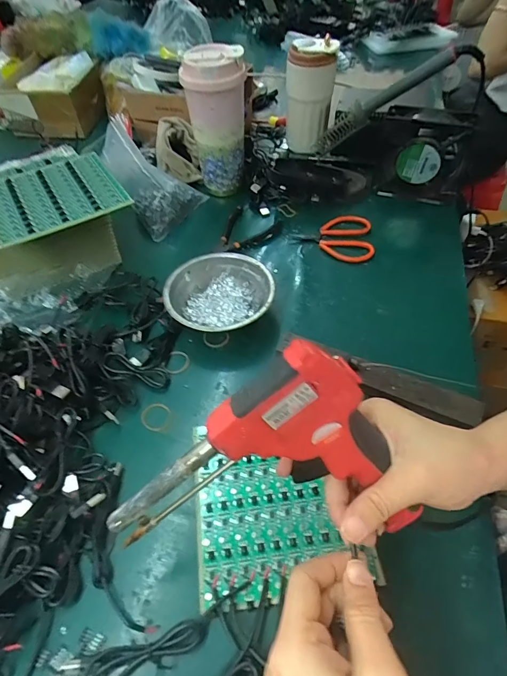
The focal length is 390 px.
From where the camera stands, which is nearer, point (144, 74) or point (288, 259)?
point (288, 259)

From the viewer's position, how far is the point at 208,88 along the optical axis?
0.50 m

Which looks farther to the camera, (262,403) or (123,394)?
(123,394)

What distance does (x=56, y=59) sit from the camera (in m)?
0.78

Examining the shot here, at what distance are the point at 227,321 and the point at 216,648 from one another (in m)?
0.30

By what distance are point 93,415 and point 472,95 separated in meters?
1.10

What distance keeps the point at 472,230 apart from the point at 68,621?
0.82 meters

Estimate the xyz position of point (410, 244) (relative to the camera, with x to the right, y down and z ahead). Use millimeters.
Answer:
(236, -141, 585)

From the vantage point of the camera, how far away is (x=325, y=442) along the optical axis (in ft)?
0.77

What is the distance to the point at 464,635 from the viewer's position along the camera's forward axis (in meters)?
0.28

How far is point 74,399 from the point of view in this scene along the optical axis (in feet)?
1.27

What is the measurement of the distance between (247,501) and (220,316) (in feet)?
0.69

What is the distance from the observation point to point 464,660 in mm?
269

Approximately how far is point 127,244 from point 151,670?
0.53 m

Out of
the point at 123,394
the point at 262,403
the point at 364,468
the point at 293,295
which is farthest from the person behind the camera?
the point at 293,295

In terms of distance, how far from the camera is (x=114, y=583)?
30.5cm

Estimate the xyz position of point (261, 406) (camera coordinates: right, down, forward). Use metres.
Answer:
(0.004, 0.039, 0.219)

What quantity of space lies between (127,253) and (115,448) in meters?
0.35

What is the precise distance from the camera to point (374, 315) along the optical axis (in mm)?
471

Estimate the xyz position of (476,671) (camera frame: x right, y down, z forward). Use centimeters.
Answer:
(15.2, 22.8, 26.5)

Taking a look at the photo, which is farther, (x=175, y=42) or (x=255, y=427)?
(x=175, y=42)

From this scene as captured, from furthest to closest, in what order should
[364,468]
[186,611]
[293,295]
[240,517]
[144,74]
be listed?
[144,74] > [293,295] > [240,517] > [186,611] > [364,468]

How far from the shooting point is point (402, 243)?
1.943 feet
